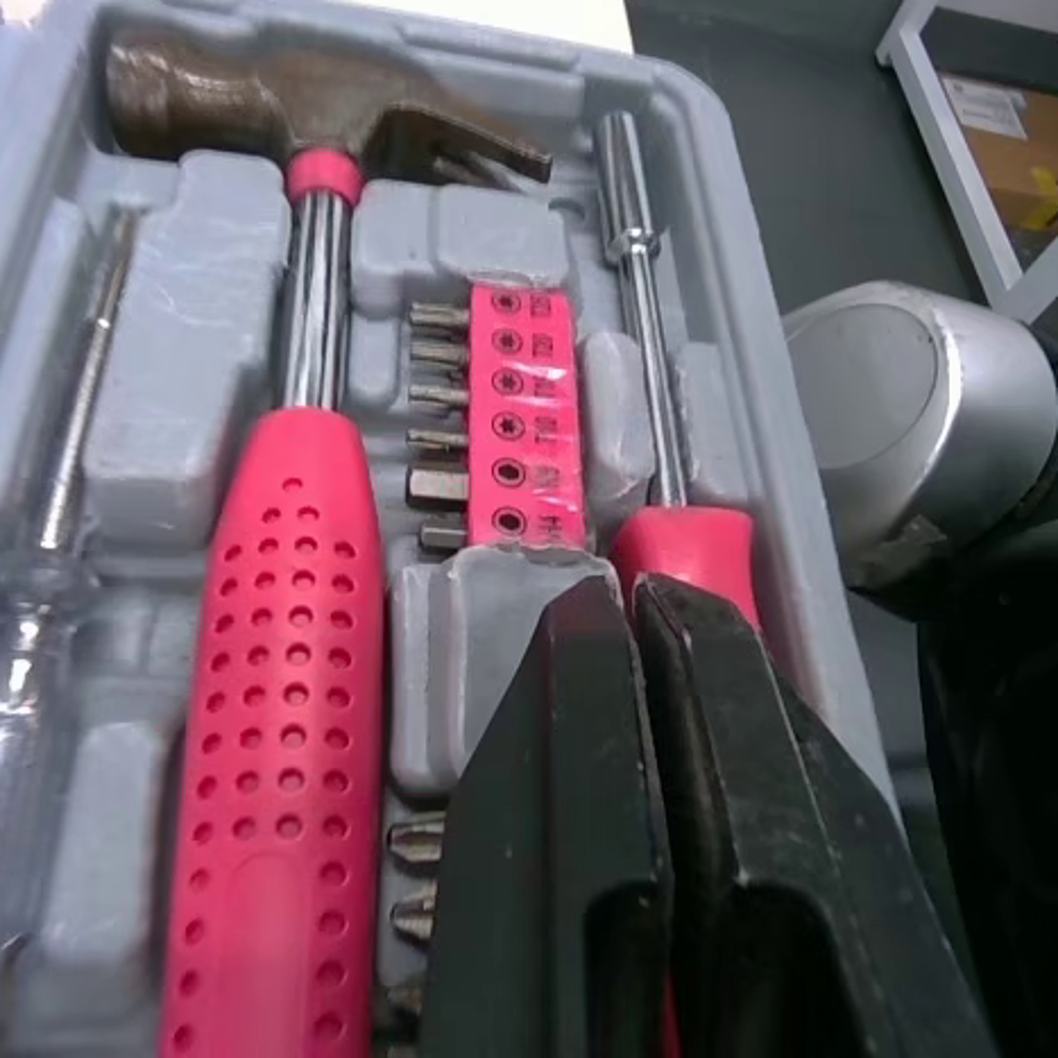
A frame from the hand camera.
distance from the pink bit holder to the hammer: 1.9 inches
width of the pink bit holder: 0.6 inches
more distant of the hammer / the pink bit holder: The pink bit holder
